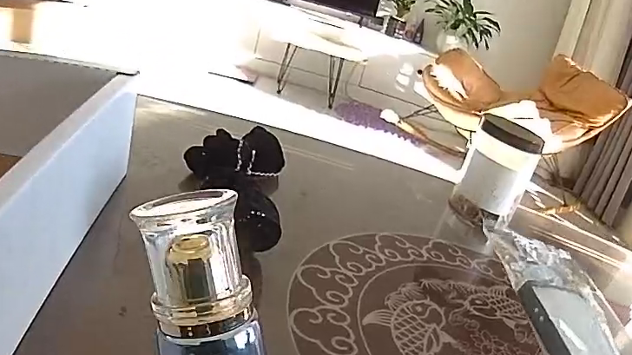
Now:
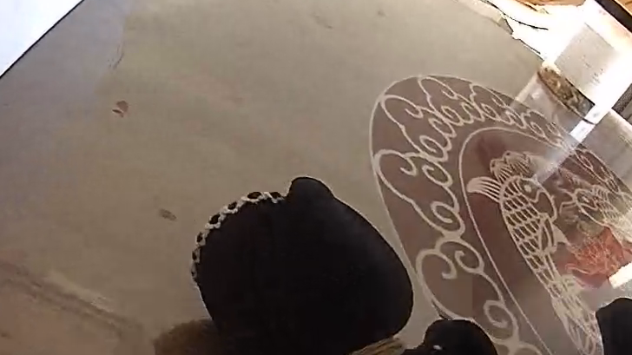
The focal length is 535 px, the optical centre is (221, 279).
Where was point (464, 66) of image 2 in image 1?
[372, 221]
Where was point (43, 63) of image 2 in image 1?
[70, 284]
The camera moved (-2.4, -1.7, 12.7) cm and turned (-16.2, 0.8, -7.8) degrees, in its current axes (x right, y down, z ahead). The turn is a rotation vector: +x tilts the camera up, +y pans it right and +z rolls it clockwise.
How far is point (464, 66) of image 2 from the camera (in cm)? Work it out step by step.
In image 1: (372, 221)
Lens distortion: too large to triangulate
Depth ≈ 34.9 cm
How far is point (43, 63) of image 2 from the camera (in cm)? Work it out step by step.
In image 1: (70, 284)
Lens distortion: too large to triangulate
Depth ≈ 19.7 cm
